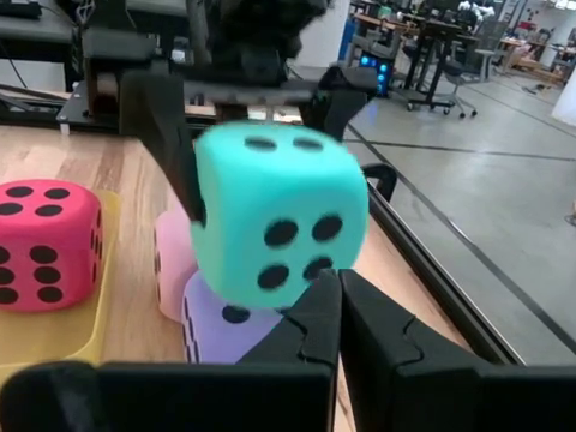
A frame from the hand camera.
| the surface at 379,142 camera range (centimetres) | 336.6 |
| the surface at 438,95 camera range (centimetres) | 484.8 |
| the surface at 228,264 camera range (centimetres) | 18.5 |
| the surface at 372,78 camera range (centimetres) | 26.1 |
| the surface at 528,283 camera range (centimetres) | 195.1 |
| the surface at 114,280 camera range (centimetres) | 35.5 |
